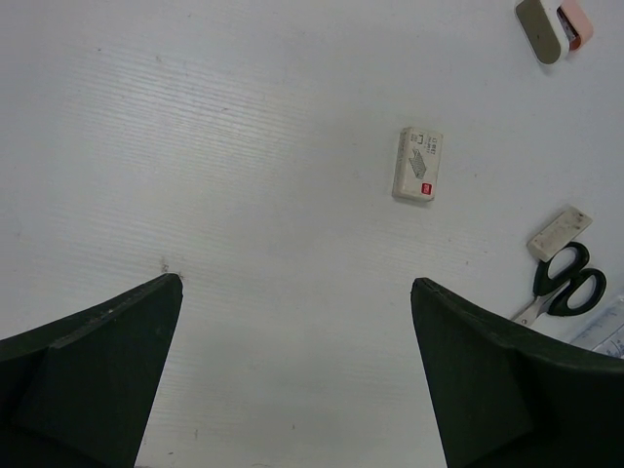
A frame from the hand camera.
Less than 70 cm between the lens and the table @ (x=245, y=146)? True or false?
true
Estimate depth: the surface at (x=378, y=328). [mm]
around 303 mm
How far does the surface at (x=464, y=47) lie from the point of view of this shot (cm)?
around 32.0 cm
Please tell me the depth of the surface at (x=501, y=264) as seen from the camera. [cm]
around 32.4 cm
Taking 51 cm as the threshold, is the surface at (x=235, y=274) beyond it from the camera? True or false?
false
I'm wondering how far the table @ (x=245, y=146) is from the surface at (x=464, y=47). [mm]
around 206 mm
